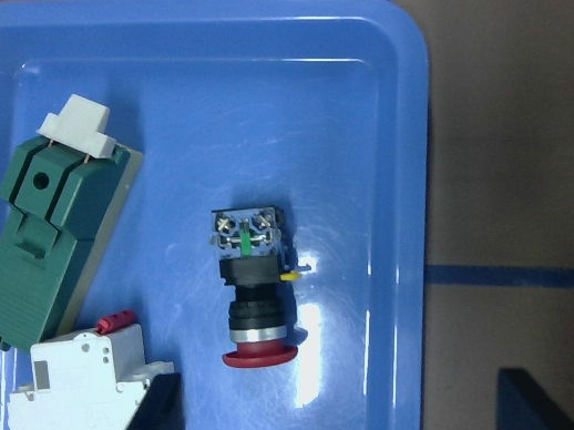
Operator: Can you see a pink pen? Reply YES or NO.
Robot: NO.
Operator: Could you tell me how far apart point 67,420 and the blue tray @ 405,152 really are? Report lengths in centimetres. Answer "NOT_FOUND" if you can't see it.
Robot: Somewhere around 21.5 centimetres.
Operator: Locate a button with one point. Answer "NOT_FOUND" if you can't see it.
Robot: 250,287
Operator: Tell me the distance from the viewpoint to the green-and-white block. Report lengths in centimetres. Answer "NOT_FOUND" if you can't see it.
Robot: It's roughly 27.1 centimetres from the lens.
